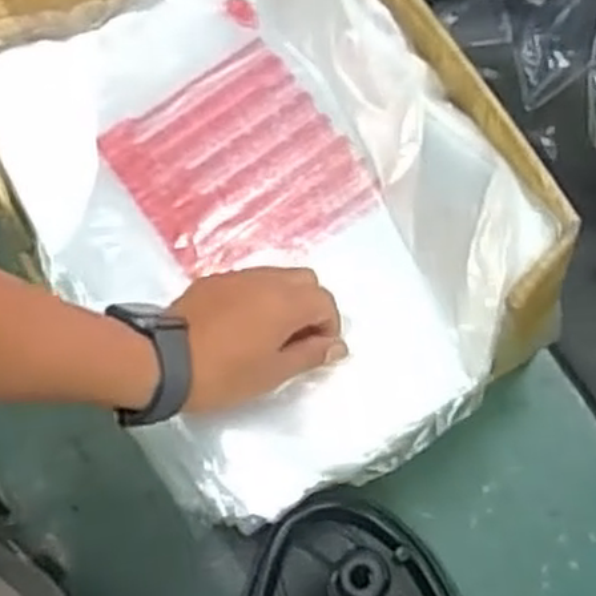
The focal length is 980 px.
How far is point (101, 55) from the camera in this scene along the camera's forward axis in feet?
2.63

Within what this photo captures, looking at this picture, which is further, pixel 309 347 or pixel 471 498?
pixel 471 498

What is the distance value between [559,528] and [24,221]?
1.551 ft

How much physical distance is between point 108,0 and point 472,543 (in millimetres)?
521

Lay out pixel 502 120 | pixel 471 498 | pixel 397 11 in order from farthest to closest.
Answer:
pixel 471 498
pixel 397 11
pixel 502 120

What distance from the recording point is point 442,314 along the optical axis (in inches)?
26.80

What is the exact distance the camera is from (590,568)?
74.0cm

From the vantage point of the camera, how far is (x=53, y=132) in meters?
0.78

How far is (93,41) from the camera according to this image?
80.6 cm

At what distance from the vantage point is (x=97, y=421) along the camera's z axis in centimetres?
83.4

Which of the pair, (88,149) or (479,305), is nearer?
(479,305)

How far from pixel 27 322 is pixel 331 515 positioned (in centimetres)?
29.8

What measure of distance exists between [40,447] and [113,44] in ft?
1.09

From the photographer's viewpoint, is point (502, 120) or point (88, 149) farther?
point (88, 149)

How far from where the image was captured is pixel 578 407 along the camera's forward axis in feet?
2.57

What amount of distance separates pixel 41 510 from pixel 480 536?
353 millimetres

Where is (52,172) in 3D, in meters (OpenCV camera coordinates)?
(-0.185, -0.096, 0.768)

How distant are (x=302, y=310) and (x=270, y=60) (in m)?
0.23

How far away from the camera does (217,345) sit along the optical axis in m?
0.64

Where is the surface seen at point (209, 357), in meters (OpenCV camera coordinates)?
(-0.056, 0.038, 0.644)

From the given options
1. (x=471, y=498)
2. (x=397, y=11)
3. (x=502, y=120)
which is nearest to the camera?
(x=502, y=120)

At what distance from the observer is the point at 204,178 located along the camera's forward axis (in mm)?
758

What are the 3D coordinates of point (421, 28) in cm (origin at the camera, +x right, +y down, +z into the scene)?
(8.7, -19.1, 68.4)
